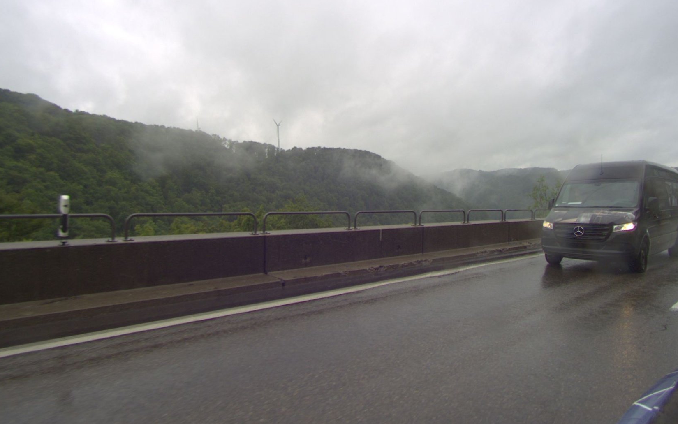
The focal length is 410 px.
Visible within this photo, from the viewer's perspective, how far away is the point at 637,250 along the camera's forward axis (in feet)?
29.4

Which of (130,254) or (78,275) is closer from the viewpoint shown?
(78,275)

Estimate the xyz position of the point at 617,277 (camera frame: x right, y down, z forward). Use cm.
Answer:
(553, 124, 844)

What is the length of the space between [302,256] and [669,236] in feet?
28.7

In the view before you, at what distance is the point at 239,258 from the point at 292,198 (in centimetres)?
4303

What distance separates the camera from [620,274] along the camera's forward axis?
8.84 m

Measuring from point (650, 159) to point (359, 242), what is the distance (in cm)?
735

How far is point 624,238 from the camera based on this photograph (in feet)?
29.7

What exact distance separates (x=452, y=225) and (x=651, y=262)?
4.52 m

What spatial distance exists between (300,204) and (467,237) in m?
36.4

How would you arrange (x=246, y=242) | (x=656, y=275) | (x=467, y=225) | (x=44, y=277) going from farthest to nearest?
(x=467, y=225) > (x=656, y=275) > (x=246, y=242) > (x=44, y=277)

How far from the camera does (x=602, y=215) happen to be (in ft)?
30.5

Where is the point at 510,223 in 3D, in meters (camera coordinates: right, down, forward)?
(5.91, 0.38, 14.43)

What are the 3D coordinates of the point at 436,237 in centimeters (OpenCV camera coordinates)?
(268, 68, 1146)

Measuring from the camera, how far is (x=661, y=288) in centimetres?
732

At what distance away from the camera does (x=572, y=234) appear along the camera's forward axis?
31.5 feet

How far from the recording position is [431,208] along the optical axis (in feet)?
38.1

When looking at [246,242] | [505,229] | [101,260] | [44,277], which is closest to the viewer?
[44,277]

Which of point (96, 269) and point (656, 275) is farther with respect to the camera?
point (656, 275)

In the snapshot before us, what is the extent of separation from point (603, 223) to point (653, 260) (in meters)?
2.07

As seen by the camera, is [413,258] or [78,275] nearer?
[78,275]

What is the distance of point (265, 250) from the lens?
7723 mm

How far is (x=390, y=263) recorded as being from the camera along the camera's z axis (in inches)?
362
